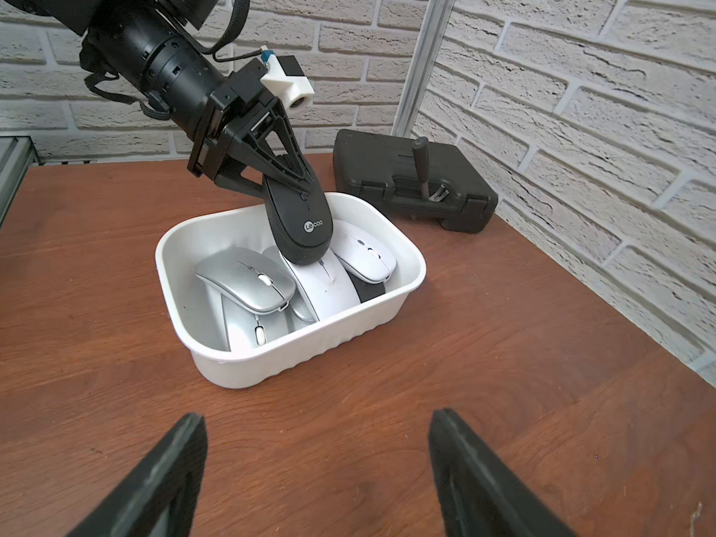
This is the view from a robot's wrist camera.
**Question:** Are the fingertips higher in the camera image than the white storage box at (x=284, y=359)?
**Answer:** no

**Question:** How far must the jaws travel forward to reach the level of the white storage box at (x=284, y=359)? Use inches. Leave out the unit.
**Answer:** 5.2

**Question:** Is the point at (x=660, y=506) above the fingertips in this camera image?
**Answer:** no

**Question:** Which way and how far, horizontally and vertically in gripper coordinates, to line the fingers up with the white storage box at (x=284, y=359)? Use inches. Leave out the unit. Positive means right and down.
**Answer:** (-1.2, 4.0)

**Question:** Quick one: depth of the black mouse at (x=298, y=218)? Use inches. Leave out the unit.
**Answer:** 11.3

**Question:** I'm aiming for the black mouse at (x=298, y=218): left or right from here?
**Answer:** left

